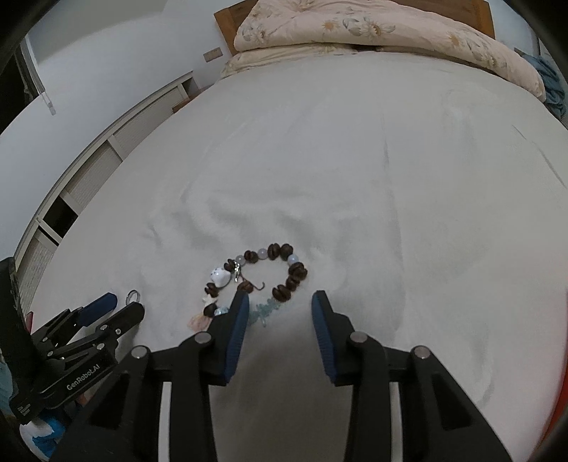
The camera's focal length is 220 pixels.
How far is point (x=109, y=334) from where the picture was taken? 4.5 inches
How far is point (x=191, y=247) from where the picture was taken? 7.4 inches
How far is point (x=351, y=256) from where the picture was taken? 5.4 inches
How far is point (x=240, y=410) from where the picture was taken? 3.8 inches
